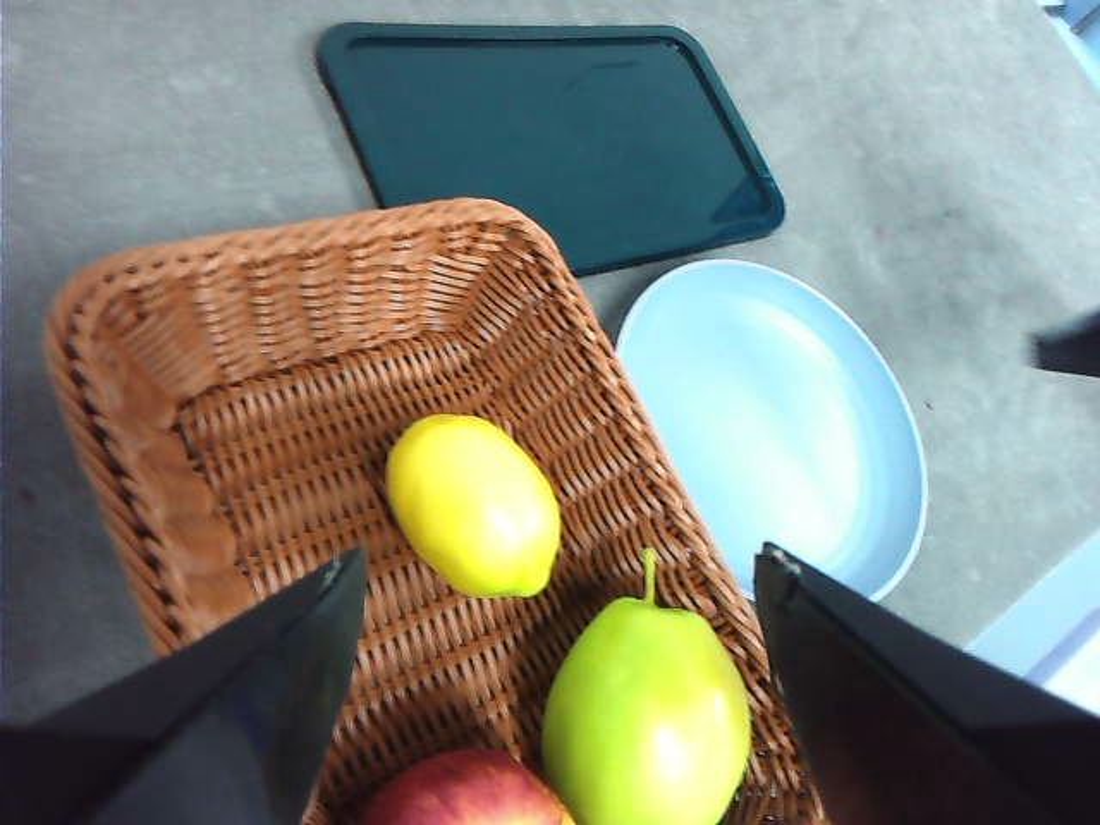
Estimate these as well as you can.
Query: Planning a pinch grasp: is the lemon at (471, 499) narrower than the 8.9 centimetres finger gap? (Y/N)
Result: Y
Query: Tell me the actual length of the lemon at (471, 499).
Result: 7.7 centimetres
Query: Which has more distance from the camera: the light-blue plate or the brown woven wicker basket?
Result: the light-blue plate
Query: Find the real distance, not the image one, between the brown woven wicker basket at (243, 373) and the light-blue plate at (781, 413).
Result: 28.9 centimetres
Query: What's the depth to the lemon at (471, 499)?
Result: 28.2 centimetres
